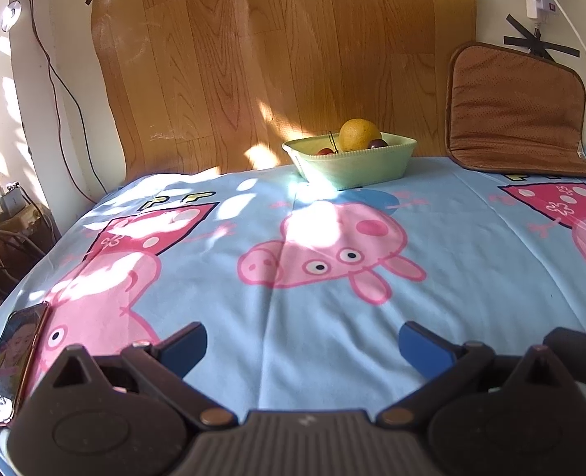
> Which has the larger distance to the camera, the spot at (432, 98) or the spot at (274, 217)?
The spot at (432, 98).
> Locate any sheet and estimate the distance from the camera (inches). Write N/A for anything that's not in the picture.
(300, 301), 9 inches
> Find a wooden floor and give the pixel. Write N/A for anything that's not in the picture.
N/A
